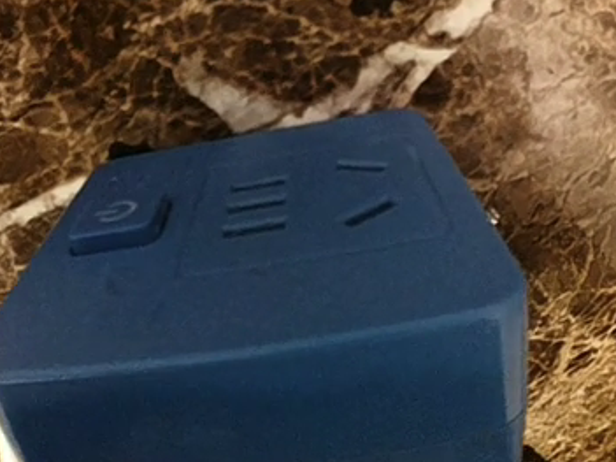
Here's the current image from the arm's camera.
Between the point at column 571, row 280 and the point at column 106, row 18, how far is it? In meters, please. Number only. 0.108
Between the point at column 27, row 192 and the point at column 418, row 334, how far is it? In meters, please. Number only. 0.086
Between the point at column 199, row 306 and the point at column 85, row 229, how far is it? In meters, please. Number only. 0.025
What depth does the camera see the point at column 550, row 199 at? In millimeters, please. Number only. 114
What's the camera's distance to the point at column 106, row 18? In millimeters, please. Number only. 94
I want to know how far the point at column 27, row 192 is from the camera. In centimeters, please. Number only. 10.9
